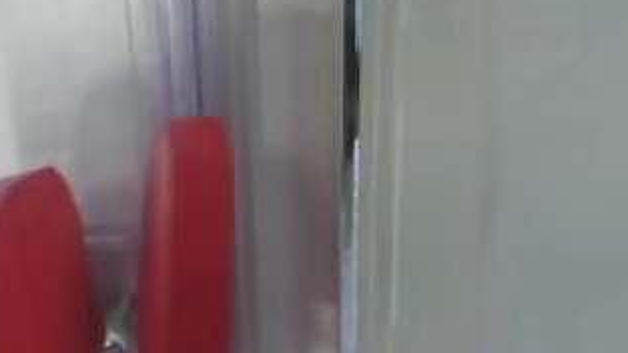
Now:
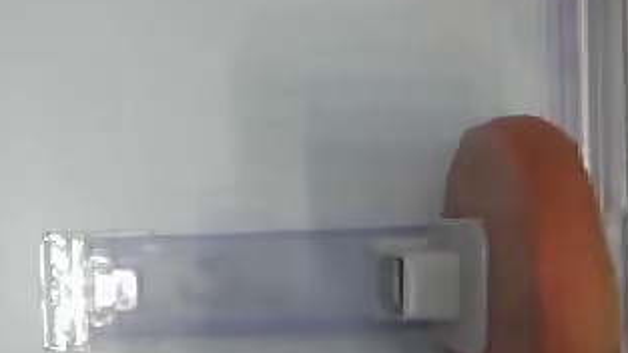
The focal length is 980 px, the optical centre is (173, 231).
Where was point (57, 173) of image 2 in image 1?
out of view
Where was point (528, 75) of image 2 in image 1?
out of view
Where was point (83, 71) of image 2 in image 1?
out of view
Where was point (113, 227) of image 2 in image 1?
out of view
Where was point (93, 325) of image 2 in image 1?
out of view
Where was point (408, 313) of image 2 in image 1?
out of view
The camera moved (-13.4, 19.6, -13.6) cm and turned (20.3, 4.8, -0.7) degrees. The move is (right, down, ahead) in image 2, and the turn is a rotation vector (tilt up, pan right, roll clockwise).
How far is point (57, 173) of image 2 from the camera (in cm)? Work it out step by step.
Match in image 1: out of view, so can't triangulate
Depth: about 31.8 cm
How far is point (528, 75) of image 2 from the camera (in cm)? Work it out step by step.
Match in image 1: out of view, so can't triangulate
Depth: about 31.4 cm
